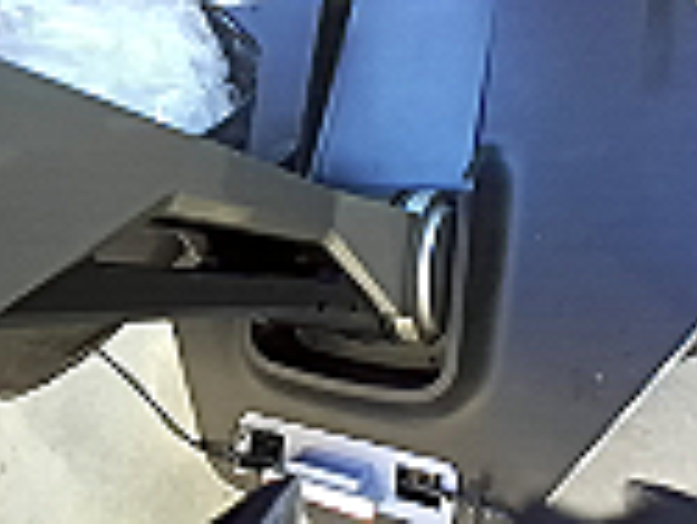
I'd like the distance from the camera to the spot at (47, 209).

15.2 centimetres.

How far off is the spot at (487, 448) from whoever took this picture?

It's about 38.2 centimetres away.

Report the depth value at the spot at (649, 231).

It's 36.3 centimetres away.

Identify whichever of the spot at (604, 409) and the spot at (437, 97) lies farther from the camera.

The spot at (437, 97) sits farther back.

